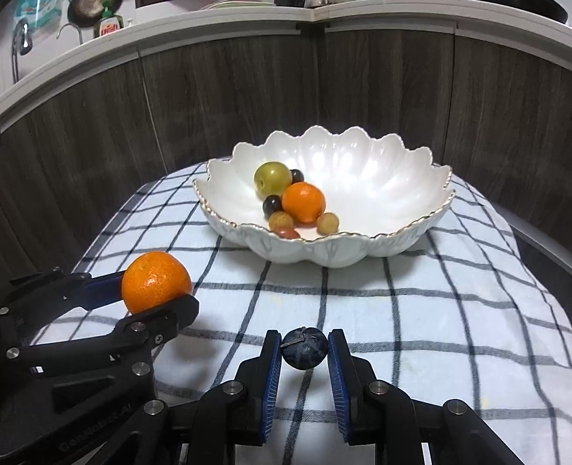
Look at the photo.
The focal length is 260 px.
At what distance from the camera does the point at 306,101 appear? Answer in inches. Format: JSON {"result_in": 26.5}
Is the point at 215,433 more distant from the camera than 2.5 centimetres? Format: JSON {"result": true}
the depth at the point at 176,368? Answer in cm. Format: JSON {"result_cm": 17.1}
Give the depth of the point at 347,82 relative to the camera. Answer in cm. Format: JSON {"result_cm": 57.5}
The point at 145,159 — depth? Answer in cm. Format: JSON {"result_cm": 50.1}
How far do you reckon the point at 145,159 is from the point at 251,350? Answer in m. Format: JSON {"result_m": 0.493}
